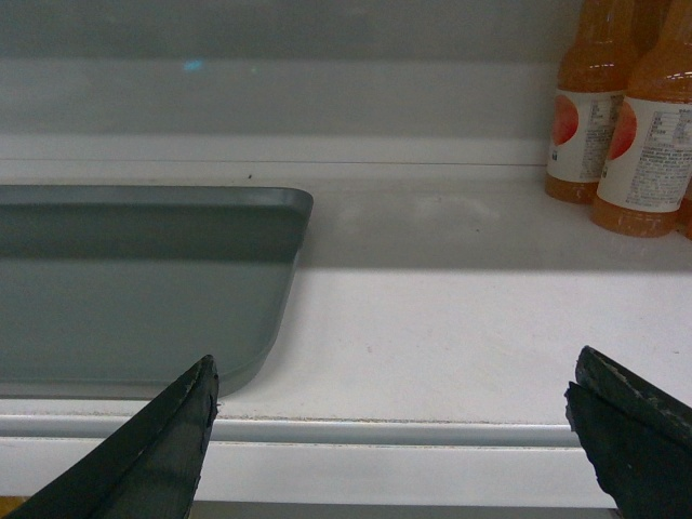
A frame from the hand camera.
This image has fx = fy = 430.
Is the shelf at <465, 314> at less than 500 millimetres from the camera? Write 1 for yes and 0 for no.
1

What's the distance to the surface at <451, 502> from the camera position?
Roughly 189 millimetres

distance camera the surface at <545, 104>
Roughly 451 millimetres

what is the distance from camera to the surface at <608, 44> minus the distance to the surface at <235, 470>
Roughly 172 millimetres

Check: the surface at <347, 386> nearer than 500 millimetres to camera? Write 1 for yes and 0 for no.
1

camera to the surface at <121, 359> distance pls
Roughly 229 millimetres

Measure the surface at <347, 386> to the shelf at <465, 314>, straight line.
Roughly 95 millimetres

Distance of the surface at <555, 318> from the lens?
Roughly 263 millimetres

